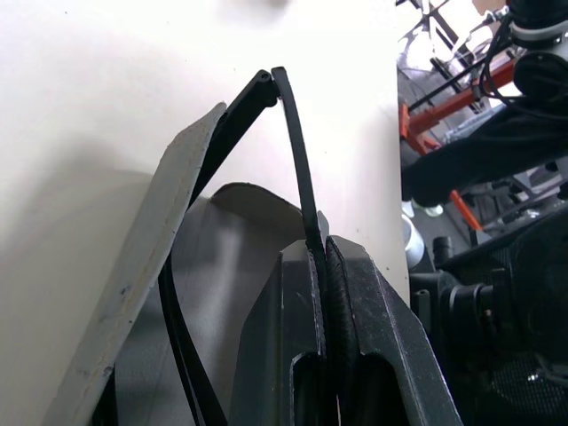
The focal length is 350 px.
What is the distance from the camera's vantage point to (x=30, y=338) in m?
0.098

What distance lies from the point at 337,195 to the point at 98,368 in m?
0.173

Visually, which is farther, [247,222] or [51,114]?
[247,222]

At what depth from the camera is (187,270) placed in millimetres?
134

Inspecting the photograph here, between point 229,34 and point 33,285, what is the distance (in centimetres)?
17.2

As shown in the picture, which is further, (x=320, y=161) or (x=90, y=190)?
(x=320, y=161)

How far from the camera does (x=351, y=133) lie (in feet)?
0.850

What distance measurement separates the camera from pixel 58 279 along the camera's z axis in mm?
107

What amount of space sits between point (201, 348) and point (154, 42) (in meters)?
0.142

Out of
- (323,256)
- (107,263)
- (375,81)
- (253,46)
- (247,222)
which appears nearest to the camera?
(323,256)

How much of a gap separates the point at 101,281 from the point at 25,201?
3.4 centimetres

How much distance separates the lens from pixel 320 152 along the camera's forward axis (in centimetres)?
22.4

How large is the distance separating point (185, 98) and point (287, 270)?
0.404 feet

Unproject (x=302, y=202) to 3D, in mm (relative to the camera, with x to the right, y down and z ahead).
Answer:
(5, -4, 92)

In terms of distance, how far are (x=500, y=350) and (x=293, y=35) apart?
31.9cm

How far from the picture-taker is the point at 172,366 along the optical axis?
0.382 feet

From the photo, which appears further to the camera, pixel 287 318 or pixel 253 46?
pixel 253 46

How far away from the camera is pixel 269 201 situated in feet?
0.507

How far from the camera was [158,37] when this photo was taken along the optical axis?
0.169 m

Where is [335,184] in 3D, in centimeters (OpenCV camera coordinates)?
(3.3, -2.1, 22.1)

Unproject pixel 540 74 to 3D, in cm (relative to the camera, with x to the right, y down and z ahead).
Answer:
(30.5, -17.0, 40.8)

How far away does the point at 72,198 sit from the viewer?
0.385 feet

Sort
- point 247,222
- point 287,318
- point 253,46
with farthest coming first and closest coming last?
point 253,46 → point 247,222 → point 287,318
